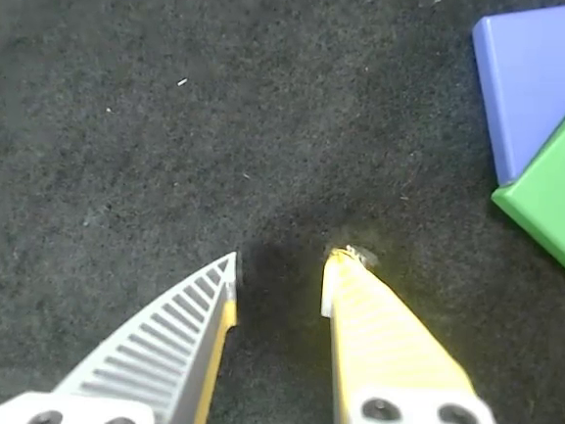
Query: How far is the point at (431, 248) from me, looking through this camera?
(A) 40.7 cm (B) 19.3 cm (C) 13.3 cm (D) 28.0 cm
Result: C
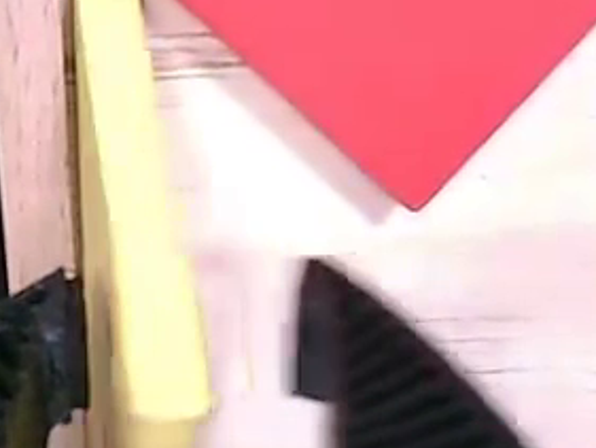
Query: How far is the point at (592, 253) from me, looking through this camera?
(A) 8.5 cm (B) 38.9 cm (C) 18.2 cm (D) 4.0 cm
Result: C
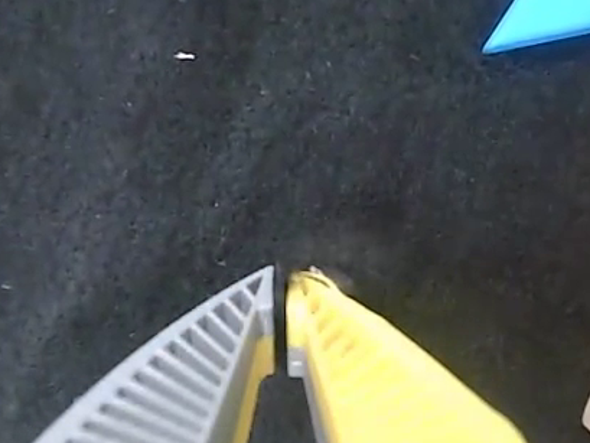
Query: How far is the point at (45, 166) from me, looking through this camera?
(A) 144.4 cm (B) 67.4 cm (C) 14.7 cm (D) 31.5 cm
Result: C
